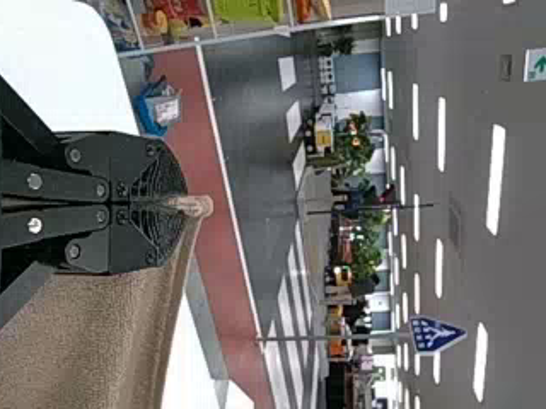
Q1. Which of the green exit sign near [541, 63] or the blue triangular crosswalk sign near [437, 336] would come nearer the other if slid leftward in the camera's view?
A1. the green exit sign

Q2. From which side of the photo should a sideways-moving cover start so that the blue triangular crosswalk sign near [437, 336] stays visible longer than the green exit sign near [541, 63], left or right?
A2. right

